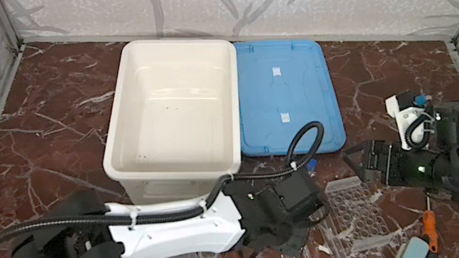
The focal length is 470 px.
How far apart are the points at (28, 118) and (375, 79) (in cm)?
83.5
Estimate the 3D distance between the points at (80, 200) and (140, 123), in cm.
57.8
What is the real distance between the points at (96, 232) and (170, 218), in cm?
8.1
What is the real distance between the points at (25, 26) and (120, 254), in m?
0.945
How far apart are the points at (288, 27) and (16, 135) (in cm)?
72.3
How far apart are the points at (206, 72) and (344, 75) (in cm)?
36.7
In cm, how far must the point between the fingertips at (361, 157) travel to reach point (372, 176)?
9.2
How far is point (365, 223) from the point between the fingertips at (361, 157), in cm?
16.9
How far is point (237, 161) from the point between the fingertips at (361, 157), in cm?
21.4
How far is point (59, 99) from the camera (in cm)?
112.1
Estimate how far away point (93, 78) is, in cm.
115.8
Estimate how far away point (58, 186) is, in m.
0.971
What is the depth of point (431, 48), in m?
1.225
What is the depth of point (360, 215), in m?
0.911
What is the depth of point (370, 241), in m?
0.884
